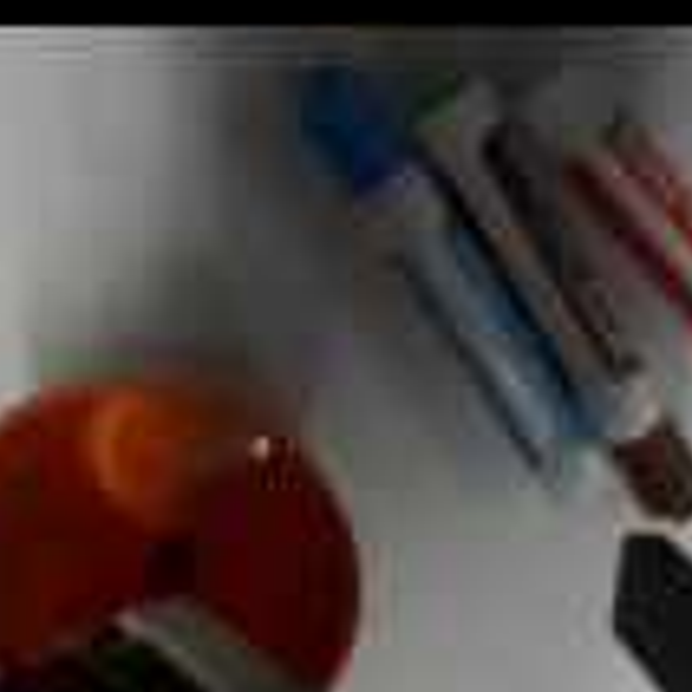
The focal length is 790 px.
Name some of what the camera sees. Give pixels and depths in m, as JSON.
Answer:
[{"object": "orange cup", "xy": [81, 525], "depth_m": 0.192}]

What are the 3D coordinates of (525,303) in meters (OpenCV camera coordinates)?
(0.042, -0.010, 0.200)

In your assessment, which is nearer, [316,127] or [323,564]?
[323,564]

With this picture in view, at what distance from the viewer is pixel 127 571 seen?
196 mm

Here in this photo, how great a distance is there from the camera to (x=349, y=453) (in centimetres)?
21.7

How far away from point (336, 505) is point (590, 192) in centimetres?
10.3

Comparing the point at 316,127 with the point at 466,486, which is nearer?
the point at 316,127

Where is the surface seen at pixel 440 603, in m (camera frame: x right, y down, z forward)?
(0.028, 0.076, 0.228)

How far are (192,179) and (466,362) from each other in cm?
8.2

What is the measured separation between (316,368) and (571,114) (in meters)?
0.083

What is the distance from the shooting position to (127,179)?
0.199 m

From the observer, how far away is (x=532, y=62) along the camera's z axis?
0.203 meters

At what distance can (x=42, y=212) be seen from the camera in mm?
198

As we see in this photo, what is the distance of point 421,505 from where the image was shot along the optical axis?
0.727 feet

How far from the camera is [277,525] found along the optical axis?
200 mm

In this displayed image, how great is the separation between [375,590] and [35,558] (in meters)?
0.100

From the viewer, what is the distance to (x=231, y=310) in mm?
207

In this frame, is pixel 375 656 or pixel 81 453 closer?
pixel 81 453
